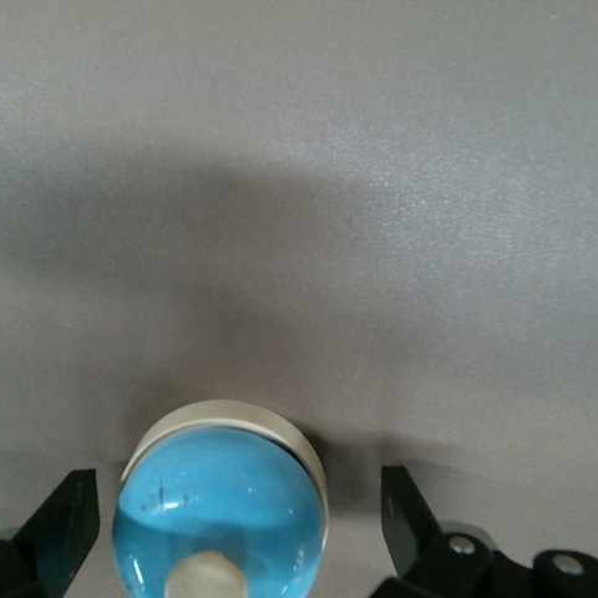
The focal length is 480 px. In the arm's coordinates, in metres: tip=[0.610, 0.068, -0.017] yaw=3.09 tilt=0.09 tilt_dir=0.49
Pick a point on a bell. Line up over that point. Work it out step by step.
Bell: pixel (221, 492)
Where the gripper would land: (238, 476)
Gap right in the picture ≈ 0.001 m
Gap up in the picture ≈ 0.018 m, after correcting for the viewing angle (in raw pixels, the point is below the landing spot)
Picture right, in the arm's axes = (cos(yaw), sin(yaw)) = (cos(3.09), sin(3.09)) = (-0.999, 0.052)
Picture up, in the arm's axes = (-sin(yaw), cos(yaw)) = (-0.052, -0.999)
Move = gap right * picture right + gap up * picture up = 0.001 * (-0.999, 0.052) + 0.018 * (-0.052, -0.999) = (-0.002, -0.018) m
Target = tip + move = (0.610, 0.068) + (-0.002, -0.018) = (0.608, 0.050) m
Length of the move = sqrt((-0.002)^2 + (-0.018)^2) = 0.018 m
Lined up to begin with (within 0.02 m)? 0.018 < 0.02, so yes
